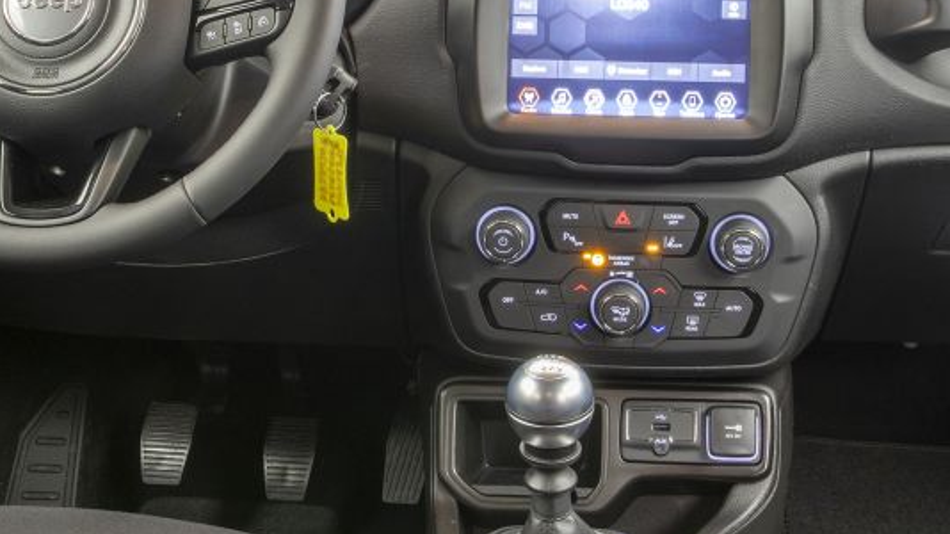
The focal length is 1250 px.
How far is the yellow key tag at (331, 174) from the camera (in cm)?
120.7
